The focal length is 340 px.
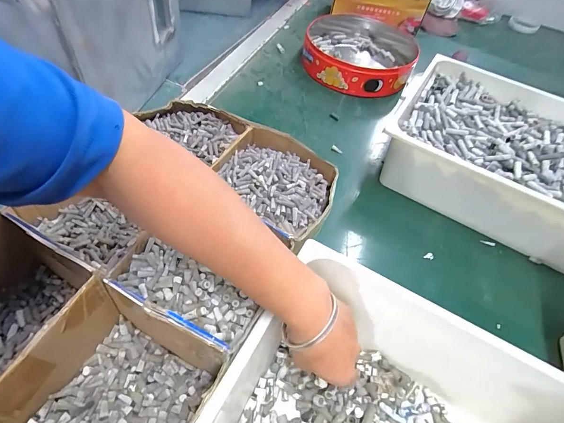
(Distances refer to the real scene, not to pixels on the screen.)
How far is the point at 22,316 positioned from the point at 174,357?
163 millimetres

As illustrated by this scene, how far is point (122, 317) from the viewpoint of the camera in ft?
1.134

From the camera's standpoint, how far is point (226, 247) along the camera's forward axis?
0.817 feet

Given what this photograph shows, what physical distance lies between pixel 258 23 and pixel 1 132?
0.768 m

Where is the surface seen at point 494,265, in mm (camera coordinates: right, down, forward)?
(294, 74, 503)

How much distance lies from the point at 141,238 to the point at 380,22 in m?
0.799

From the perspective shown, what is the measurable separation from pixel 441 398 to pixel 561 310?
22.8cm

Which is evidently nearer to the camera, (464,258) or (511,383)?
(511,383)

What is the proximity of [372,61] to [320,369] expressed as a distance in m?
0.710

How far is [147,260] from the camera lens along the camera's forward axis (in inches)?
12.21

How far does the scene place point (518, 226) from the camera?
0.489 m

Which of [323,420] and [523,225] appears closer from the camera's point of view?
[323,420]

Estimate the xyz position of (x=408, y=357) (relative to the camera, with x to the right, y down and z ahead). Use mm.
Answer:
(131, 152, 373)

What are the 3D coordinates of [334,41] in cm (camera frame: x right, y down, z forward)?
(12.1, -39.4, 79.5)

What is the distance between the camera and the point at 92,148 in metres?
0.193

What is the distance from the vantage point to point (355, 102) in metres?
0.701

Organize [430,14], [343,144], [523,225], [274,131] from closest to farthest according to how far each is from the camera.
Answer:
[274,131]
[523,225]
[343,144]
[430,14]

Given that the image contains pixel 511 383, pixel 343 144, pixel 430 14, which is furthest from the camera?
pixel 430 14

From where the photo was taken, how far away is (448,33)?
0.896 metres

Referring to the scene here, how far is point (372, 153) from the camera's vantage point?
0.640 metres

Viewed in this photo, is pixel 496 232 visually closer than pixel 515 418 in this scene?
No

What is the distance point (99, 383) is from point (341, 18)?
0.852 meters

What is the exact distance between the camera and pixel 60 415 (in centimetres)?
28.4
